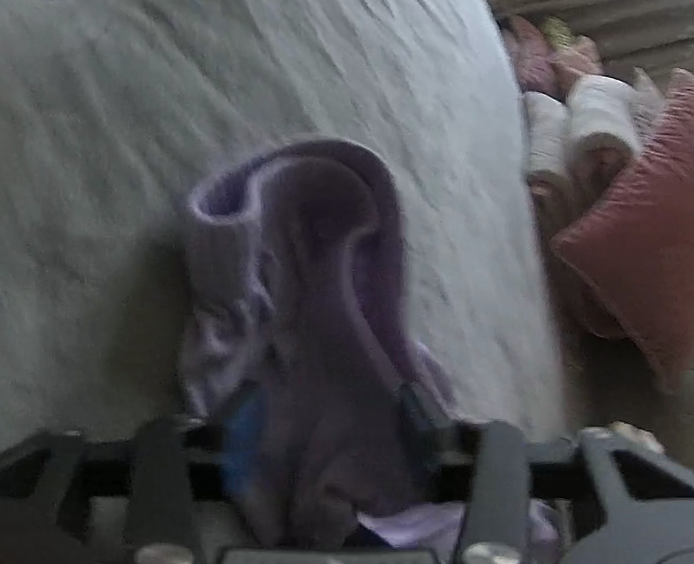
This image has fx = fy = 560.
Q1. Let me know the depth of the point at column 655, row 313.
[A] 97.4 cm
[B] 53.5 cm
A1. [A] 97.4 cm

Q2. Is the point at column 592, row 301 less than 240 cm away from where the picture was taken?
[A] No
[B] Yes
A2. [B] Yes

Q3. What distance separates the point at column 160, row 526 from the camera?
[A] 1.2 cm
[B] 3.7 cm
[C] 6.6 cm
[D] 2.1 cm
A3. [C] 6.6 cm

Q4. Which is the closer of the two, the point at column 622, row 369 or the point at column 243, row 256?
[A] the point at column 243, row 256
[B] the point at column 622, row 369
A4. [A] the point at column 243, row 256

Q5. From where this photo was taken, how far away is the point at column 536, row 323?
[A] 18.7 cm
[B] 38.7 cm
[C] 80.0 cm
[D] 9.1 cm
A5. [C] 80.0 cm

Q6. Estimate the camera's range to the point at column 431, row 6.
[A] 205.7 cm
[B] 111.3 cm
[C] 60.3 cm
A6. [C] 60.3 cm

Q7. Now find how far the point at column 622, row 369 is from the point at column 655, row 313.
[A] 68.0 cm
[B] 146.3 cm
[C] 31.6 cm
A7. [C] 31.6 cm

